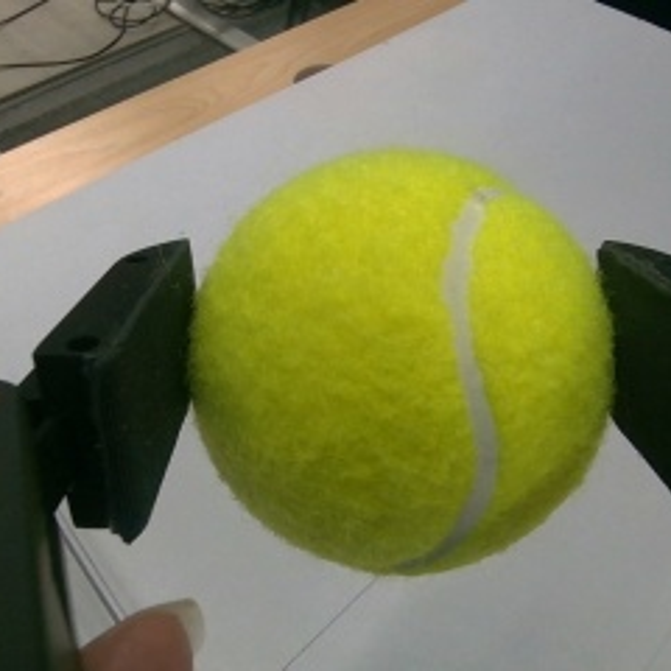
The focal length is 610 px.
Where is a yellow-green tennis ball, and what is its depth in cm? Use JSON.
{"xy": [401, 328], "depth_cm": 8.1}
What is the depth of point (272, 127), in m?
0.423
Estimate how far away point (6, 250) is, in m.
0.348
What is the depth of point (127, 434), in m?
0.080
